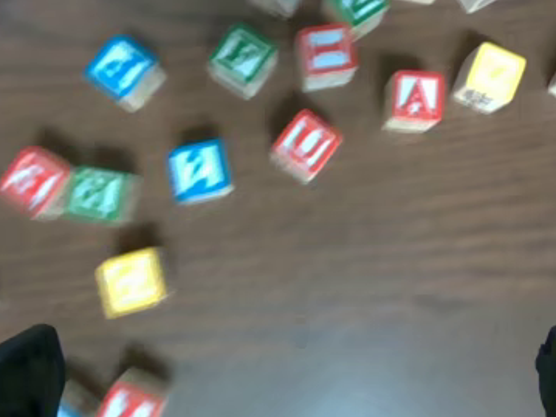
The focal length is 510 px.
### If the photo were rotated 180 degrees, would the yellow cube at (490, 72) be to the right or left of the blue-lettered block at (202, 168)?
left

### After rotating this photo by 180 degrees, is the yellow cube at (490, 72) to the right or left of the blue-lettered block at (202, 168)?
left

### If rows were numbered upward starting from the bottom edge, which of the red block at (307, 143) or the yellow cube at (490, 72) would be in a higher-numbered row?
the yellow cube

